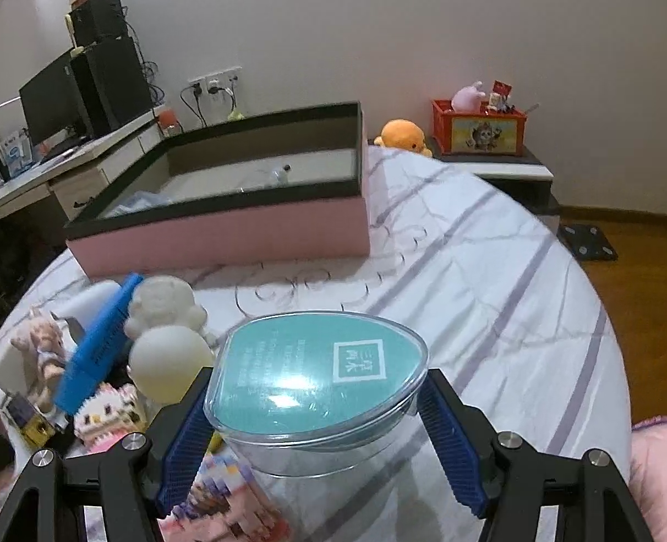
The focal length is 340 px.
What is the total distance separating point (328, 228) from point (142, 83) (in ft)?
4.46

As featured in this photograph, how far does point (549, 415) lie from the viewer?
122 millimetres

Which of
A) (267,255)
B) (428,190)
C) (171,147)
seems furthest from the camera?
(171,147)

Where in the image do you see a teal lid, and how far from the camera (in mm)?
(320, 383), 92 mm

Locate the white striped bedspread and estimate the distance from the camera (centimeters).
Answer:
[491,295], 18.4 centimeters

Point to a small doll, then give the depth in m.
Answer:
(42, 344), 0.159 m

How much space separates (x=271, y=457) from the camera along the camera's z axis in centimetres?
8.4

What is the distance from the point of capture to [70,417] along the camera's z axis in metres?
0.14

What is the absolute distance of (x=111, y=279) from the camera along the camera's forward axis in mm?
262

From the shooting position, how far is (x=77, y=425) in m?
0.12

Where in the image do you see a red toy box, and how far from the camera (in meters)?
(480, 128), 1.010 meters

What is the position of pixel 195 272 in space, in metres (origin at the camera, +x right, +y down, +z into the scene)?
(-0.106, 0.001, 0.248)

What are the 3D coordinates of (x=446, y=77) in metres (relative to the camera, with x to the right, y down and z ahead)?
(0.431, -0.737, 1.087)

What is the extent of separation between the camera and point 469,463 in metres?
0.07

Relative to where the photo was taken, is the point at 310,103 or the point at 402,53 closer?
the point at 402,53

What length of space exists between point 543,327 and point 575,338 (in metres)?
0.02

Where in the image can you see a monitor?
(50, 109)

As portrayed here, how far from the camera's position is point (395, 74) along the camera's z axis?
3.628 ft

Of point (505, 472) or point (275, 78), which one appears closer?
point (505, 472)

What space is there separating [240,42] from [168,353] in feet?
4.32

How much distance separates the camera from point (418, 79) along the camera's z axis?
1.11 m

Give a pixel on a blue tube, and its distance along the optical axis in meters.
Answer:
(97,344), 0.159 meters

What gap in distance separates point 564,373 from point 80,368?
0.847ft
